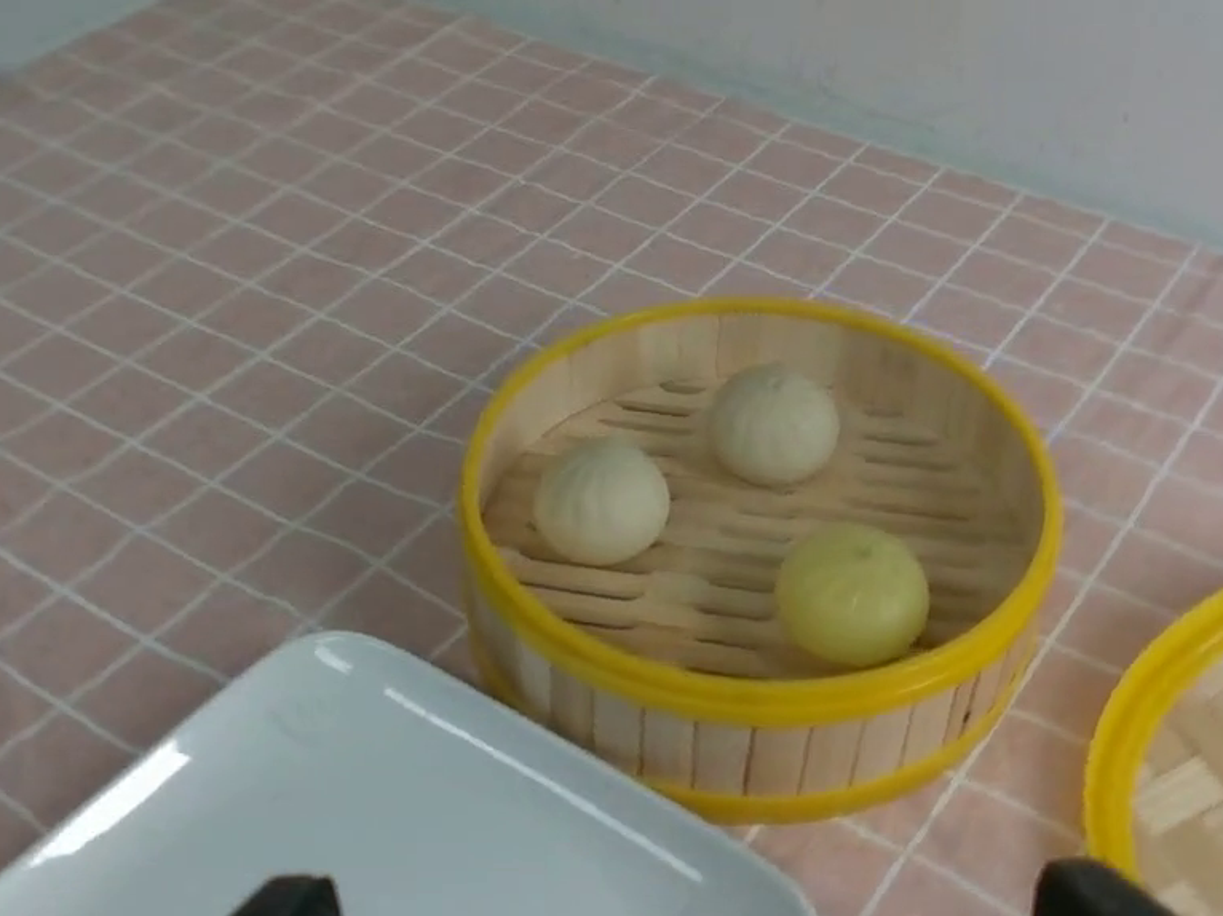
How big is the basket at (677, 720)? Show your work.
Physical size ≈ 20.3 cm
Opposite edges: (467, 560), (1054, 560)
Apparent size = 1054 − 467 = 587 px
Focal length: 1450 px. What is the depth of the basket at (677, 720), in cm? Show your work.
Distance from the camera = focal length × physical size ÷ apparent size = 1450 × 20.3 ÷ 587 = 50.1 cm
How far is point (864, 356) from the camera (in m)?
0.608
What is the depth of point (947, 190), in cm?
79.2
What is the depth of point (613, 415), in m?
0.616
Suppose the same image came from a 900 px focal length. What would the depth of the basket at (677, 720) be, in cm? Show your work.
Distance from the camera = focal length × physical size ÷ apparent size = 900 × 20.3 ÷ 587 = 31.1 cm
